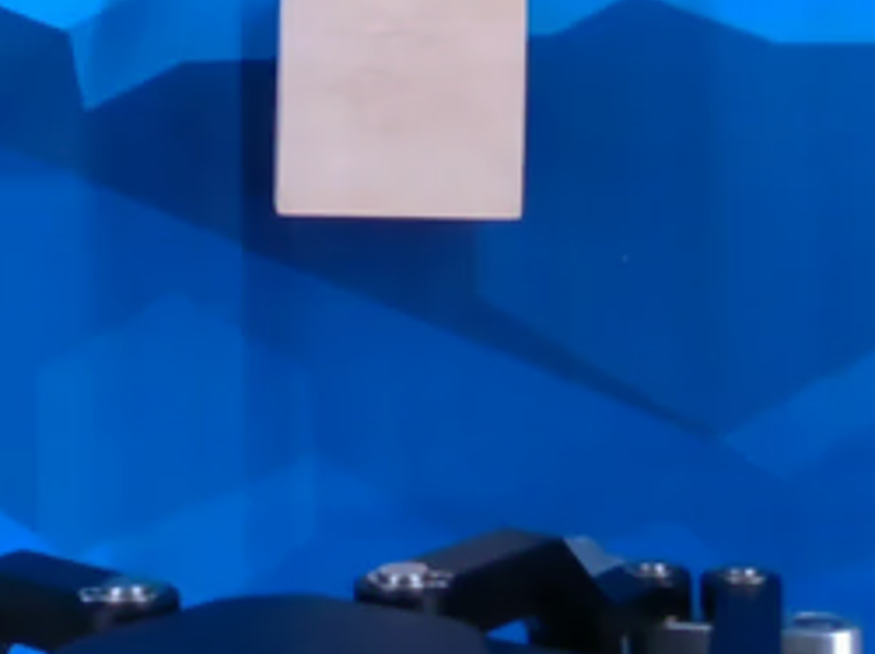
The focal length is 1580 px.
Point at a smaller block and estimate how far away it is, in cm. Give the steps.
Pixel: (397, 50)
Edge pixels: (277, 98), (522, 102)
Size in pixels = √((522 - 277)² + (102 - 98)²) = 245 px
Actual size ≈ 6.1 cm
Distance from the camera = focal length · actual size / size in pixels = 1580 · 6.1 / 245 = 39.3 cm
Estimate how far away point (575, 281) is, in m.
0.448
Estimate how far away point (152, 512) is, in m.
0.447
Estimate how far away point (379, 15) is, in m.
0.391
